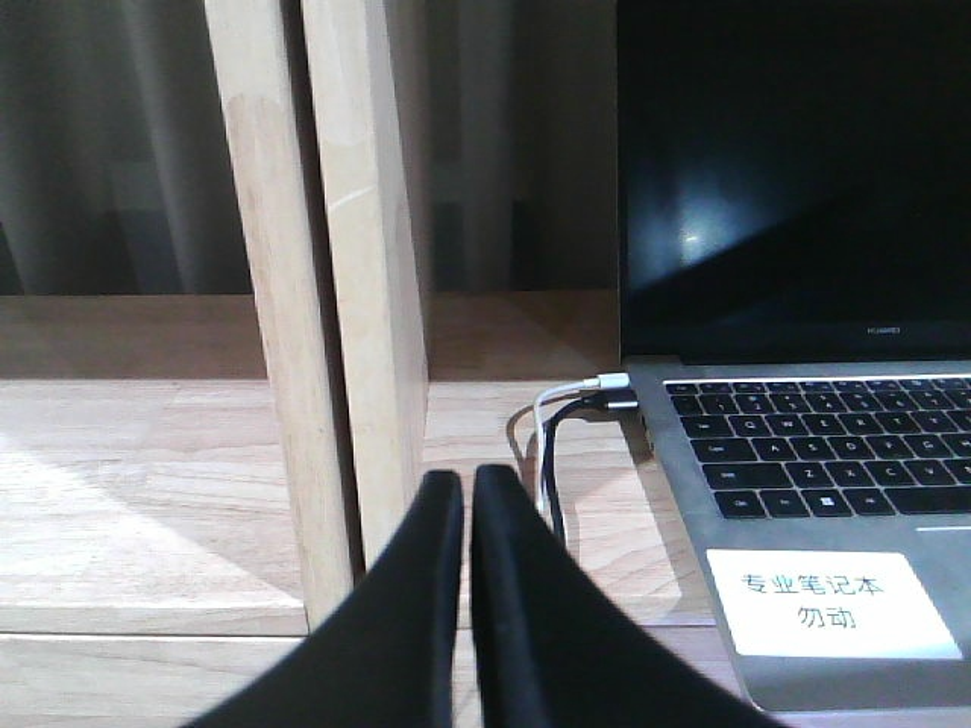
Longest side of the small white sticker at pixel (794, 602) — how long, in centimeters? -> 7.8 centimeters
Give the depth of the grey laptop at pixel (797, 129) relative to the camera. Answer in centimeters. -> 42.8 centimeters
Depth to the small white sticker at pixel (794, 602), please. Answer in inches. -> 11.3 inches
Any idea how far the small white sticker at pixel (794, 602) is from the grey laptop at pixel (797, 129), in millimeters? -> 268 millimeters
